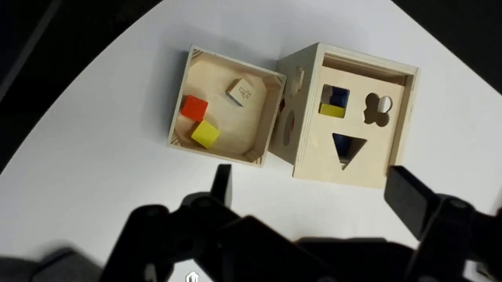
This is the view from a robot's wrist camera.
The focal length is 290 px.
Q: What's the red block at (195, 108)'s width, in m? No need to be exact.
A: 0.03 m.
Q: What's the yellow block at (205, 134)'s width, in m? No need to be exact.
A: 0.03 m.
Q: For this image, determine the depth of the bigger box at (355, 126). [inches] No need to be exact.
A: 14 in.
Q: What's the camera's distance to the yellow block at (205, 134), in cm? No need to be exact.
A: 41 cm.
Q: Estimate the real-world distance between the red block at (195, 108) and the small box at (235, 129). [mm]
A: 76 mm.
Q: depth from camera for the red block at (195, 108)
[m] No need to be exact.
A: 0.40 m.
